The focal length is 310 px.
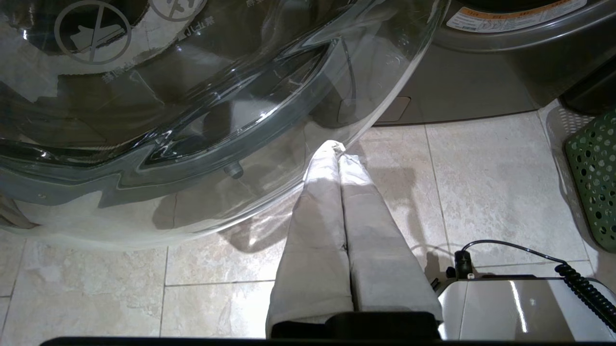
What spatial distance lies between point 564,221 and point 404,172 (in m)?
0.413

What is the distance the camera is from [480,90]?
73.4 centimetres

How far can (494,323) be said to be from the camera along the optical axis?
467 millimetres

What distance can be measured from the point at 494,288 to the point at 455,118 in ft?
1.681

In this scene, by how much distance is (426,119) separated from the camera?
2.767ft

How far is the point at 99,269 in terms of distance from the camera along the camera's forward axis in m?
0.757

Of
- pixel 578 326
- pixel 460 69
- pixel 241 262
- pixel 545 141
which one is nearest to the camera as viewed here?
pixel 578 326

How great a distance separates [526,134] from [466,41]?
44.4cm

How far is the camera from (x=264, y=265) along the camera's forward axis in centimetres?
75.3

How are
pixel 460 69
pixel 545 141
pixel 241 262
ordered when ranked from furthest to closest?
pixel 545 141 → pixel 241 262 → pixel 460 69

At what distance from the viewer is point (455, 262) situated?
54.6 cm

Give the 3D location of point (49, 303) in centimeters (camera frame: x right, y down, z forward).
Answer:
(-61.3, 30.1, 73.4)

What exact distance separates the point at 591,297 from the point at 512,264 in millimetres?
281

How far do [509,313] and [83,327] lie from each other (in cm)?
87.0

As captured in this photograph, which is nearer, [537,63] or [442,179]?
[537,63]

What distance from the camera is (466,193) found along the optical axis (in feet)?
2.655

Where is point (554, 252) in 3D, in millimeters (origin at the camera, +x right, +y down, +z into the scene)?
(595, 183, 755)

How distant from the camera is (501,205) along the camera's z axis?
0.798 m

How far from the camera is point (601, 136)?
726mm

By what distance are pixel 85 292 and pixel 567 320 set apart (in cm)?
96.3

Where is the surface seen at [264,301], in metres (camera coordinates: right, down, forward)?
(-0.103, 0.288, 0.725)

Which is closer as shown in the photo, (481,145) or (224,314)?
(224,314)
